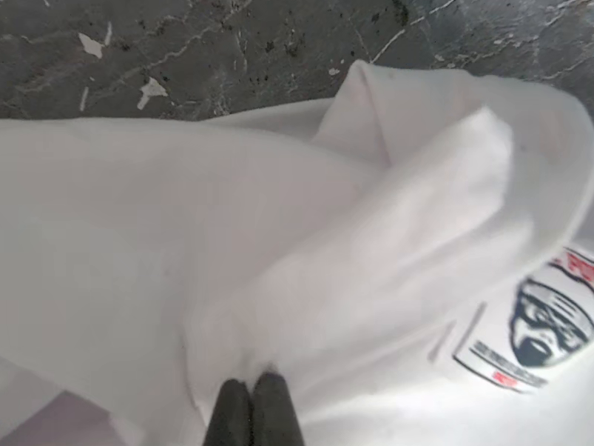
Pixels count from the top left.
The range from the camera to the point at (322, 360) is 4 inches.
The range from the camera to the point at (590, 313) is 5 inches.
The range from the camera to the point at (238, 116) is 7 inches.
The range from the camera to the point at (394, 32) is 7 inches.
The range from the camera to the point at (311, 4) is 6 inches.
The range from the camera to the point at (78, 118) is 6 inches.
